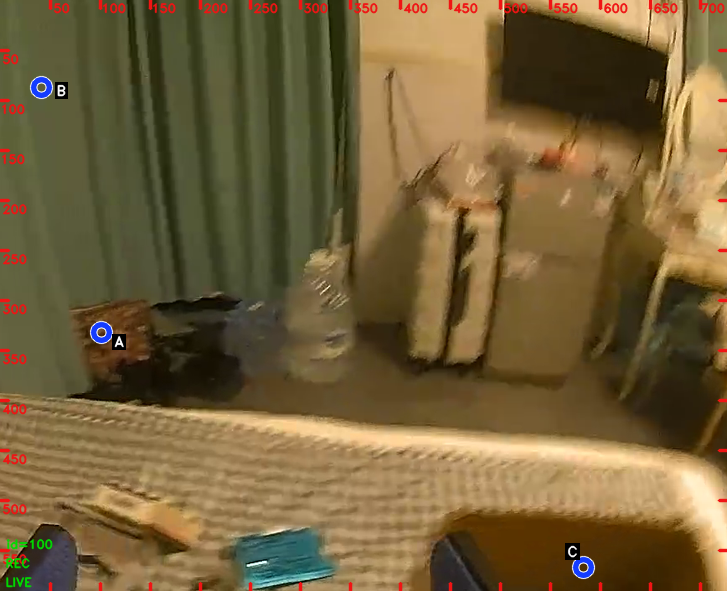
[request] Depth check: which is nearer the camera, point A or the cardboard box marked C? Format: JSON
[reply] {"answer": "cardboard box marked C"}
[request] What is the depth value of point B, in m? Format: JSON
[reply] {"answer_m": 1.30}
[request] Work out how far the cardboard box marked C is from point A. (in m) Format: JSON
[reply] {"answer_m": 1.77}
